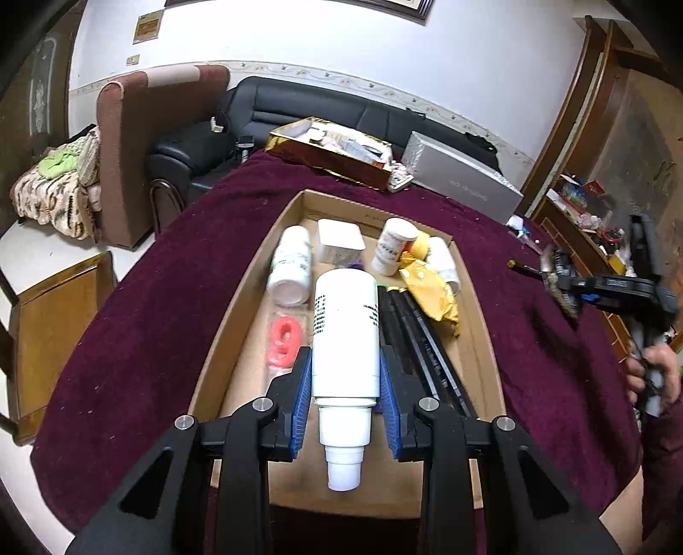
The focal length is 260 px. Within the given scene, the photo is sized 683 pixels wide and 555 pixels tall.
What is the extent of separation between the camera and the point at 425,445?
6.5cm

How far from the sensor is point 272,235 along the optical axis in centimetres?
22.2

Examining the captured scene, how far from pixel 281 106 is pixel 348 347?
5.151 ft

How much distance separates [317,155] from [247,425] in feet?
1.414

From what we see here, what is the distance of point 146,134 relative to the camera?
78.7 centimetres

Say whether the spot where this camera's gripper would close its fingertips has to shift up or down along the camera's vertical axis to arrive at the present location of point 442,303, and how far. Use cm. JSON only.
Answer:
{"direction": "up", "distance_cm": 2.3}

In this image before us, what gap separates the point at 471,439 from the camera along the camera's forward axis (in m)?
0.065

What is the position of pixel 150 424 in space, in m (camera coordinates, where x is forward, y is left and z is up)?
(0.112, 0.118, -0.083)

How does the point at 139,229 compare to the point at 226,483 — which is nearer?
the point at 226,483

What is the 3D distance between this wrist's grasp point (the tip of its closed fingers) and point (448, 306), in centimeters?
11.9

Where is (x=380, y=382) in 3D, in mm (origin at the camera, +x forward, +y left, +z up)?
(105, -16, -39)

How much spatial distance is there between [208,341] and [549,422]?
347mm

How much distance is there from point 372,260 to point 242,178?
8.80 inches

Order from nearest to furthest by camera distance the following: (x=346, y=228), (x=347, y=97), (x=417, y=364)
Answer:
(x=417, y=364), (x=346, y=228), (x=347, y=97)

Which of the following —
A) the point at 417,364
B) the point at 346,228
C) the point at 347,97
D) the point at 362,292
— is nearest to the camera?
the point at 362,292

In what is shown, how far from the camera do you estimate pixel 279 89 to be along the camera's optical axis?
1.165 metres

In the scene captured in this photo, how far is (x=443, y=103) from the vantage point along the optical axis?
1317mm

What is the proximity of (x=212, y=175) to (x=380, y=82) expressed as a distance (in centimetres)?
117.5

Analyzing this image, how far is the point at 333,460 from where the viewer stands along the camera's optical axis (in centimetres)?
9.4

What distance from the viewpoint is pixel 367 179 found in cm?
42.4

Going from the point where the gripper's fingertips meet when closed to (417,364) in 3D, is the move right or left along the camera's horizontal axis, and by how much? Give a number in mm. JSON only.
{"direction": "right", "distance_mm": 58}

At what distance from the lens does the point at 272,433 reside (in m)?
0.070

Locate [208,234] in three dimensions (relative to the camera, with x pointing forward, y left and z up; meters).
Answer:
(0.238, 0.138, 0.056)

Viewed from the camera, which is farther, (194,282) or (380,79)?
(380,79)

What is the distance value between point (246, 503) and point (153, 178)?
1405 millimetres

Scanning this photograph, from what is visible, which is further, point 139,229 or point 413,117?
point 413,117

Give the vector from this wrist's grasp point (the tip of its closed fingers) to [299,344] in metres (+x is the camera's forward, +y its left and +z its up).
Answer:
(0.055, 0.032, -0.005)
